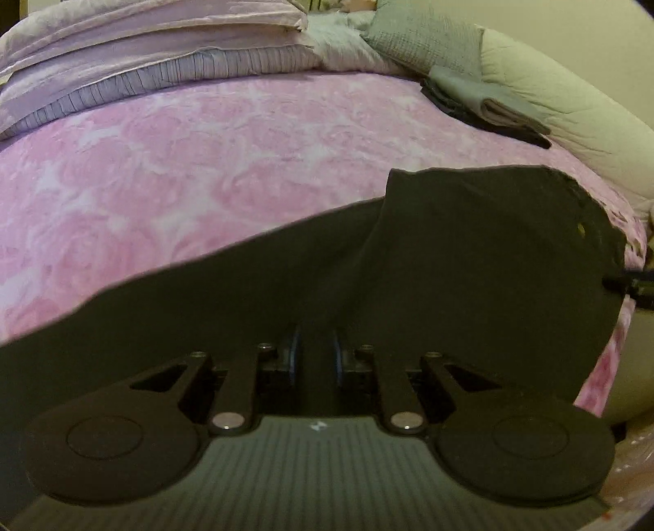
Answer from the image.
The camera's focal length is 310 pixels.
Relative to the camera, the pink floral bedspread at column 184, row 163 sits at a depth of 291 millimetres.
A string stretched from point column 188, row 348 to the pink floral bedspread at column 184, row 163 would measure 235 millimetres.
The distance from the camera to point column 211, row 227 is 226 millimetres.
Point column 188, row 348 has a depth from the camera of 125 millimetres.
